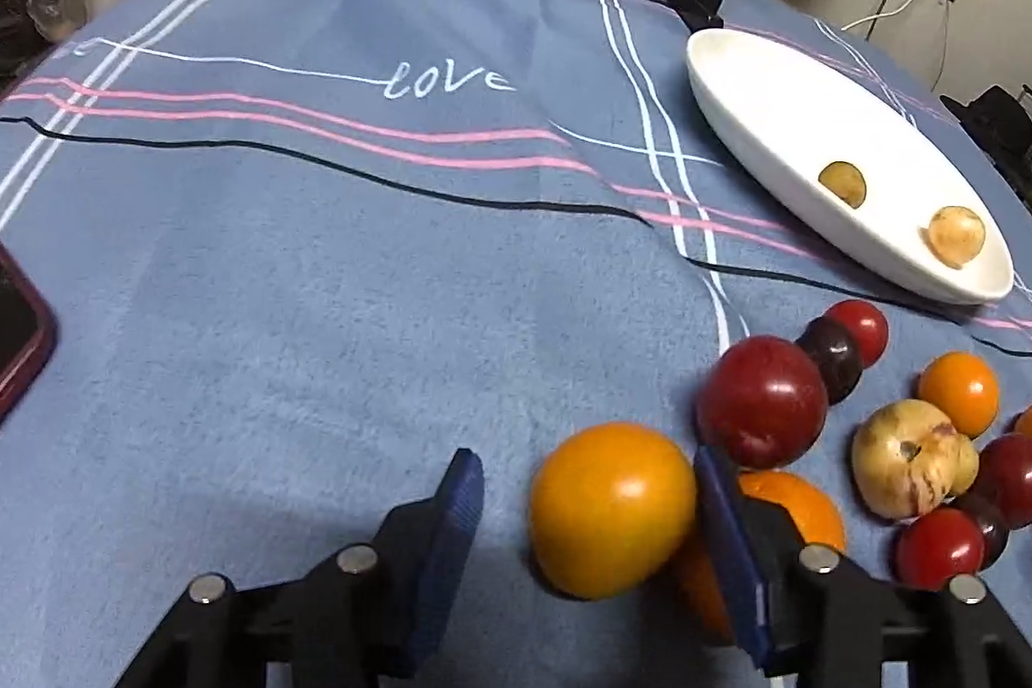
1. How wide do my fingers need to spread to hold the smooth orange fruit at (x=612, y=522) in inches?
1.4 inches
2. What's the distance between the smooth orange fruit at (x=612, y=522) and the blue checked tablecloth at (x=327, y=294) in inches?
4.2 inches
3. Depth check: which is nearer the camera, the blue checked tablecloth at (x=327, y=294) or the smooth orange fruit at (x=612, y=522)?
the smooth orange fruit
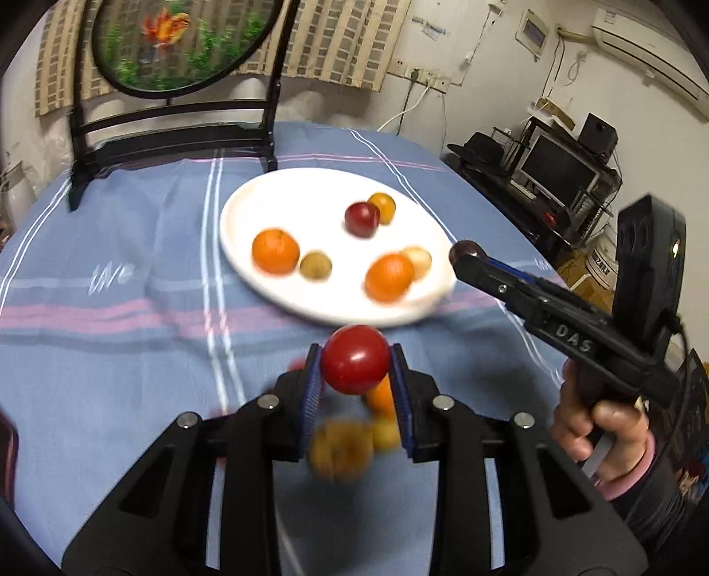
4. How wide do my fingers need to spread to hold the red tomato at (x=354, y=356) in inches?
1.1 inches
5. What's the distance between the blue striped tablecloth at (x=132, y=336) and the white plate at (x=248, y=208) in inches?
7.2 inches
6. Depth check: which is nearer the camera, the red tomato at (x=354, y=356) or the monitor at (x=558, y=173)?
the red tomato
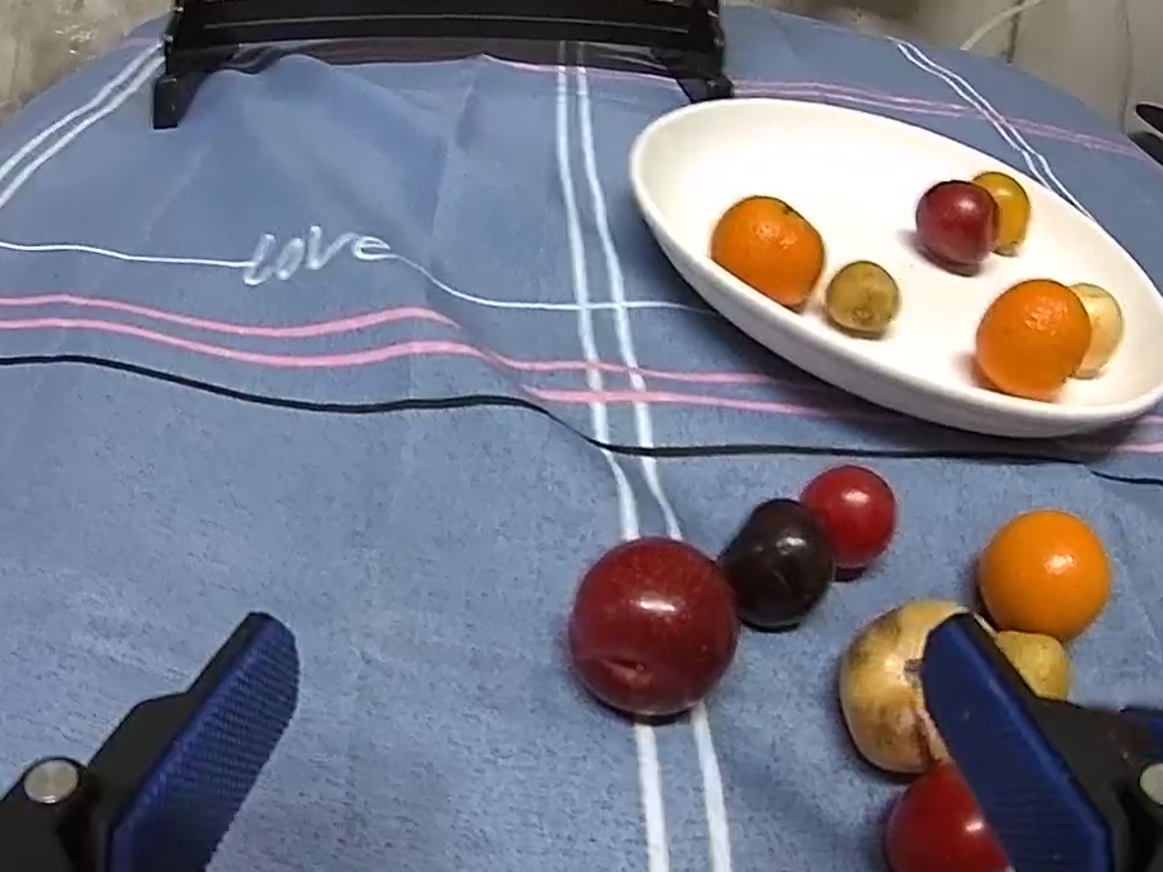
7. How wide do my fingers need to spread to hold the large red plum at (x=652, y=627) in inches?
1.4 inches
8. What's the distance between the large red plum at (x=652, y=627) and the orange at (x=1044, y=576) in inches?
4.3 inches
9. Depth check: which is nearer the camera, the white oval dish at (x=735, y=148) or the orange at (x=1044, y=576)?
the orange
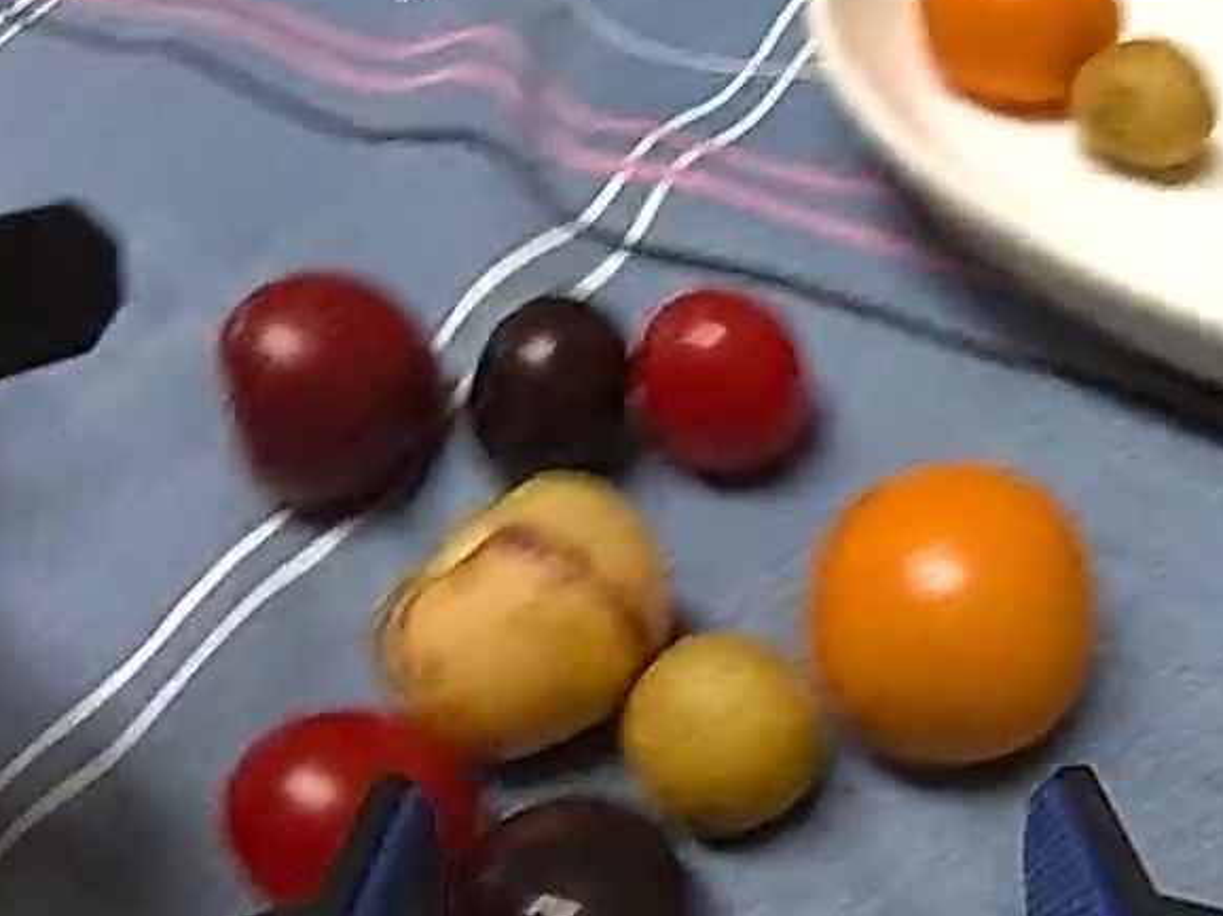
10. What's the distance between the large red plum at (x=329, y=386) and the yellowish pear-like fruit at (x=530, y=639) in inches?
2.6 inches
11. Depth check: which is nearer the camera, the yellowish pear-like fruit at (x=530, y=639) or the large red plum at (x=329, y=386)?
the yellowish pear-like fruit
